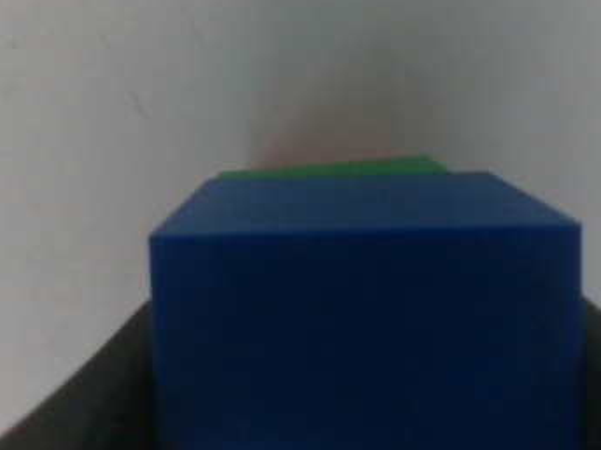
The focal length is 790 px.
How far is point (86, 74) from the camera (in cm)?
23.2
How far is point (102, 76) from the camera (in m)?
0.232
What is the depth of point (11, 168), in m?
0.235
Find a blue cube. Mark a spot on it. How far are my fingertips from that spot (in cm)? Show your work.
Where the fingertips would meet: pixel (368, 348), depth ≈ 11.9 cm
Blue cube: pixel (367, 310), depth ≈ 9.8 cm
Forward = object depth - fingertip depth = 9.8 - 11.9 = -2.1 cm
Right of the fingertips ≈ -0.1 cm
Down from the fingertips ≈ -1.0 cm
Distance = sqrt(forward^2 + right^2 + down^2) = sqrt((-2.1)^2 + (-0.1)^2 + (-1.0)^2) = 2.3 cm
